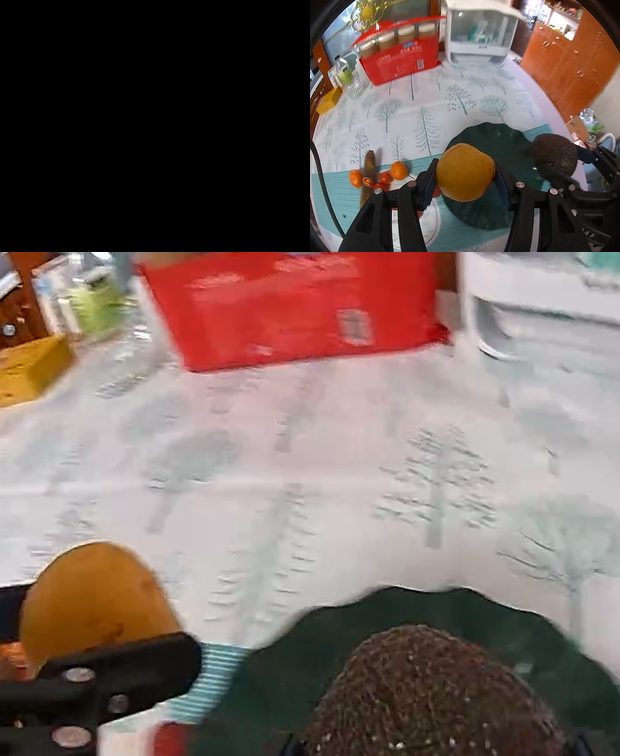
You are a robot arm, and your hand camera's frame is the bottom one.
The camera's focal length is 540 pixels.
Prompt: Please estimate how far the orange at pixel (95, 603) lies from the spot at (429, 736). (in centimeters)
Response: ~10.1cm

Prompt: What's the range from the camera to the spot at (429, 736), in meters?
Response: ~0.087m

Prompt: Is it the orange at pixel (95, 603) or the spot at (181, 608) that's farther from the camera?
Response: The spot at (181, 608)

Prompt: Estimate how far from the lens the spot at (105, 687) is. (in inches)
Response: ~4.7in

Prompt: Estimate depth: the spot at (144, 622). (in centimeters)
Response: ~15.1cm

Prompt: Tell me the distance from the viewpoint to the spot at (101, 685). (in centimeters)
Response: ~12.0cm

